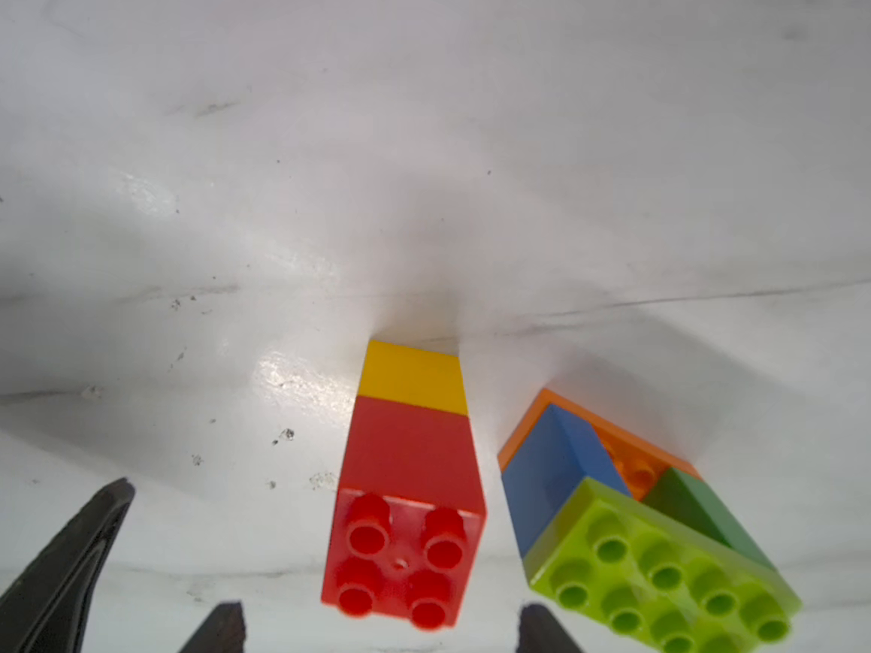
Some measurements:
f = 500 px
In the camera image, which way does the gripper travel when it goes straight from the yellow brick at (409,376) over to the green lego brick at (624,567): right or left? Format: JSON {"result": "right"}
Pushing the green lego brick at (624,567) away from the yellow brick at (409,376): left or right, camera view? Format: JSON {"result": "right"}
